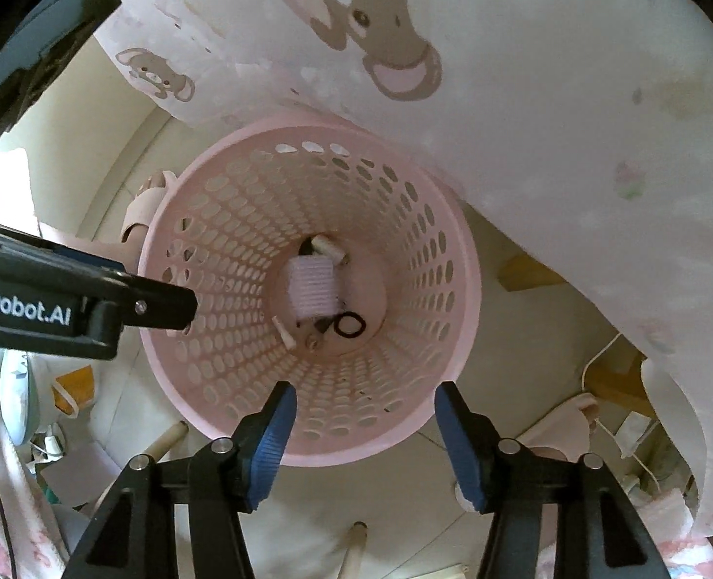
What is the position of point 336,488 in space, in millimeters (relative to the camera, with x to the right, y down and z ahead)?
(-32, 297, 379)

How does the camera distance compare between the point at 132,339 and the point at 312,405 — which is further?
the point at 132,339

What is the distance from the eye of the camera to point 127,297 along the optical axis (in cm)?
7.9

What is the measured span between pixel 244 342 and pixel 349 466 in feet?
0.79

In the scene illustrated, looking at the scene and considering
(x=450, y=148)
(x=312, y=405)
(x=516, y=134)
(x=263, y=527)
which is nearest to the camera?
(x=516, y=134)

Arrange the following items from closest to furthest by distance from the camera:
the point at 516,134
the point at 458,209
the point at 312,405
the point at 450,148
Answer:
the point at 516,134, the point at 450,148, the point at 458,209, the point at 312,405

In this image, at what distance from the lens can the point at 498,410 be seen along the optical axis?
0.37 m

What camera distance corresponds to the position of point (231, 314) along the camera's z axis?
302 millimetres

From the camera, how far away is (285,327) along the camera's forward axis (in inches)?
15.14

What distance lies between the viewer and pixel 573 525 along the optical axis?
0.04m

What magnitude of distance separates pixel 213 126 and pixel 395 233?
23.4 cm

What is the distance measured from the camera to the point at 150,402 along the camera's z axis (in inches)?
15.58

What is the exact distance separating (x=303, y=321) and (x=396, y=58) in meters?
0.35

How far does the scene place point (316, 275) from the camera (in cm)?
38.4

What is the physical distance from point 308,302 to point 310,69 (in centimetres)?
30.9

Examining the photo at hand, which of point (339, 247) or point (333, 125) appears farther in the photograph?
point (339, 247)

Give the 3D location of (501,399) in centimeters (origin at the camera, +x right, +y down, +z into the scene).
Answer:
(20.8, 15.5, 37.3)

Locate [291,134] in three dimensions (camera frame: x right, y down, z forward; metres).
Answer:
(-0.047, -0.113, 0.194)

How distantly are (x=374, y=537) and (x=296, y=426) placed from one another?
13.74 inches

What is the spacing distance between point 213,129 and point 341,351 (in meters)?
0.32

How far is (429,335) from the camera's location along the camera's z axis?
0.23 meters

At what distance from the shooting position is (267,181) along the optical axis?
9.73 inches

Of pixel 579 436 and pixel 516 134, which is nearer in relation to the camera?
pixel 516 134
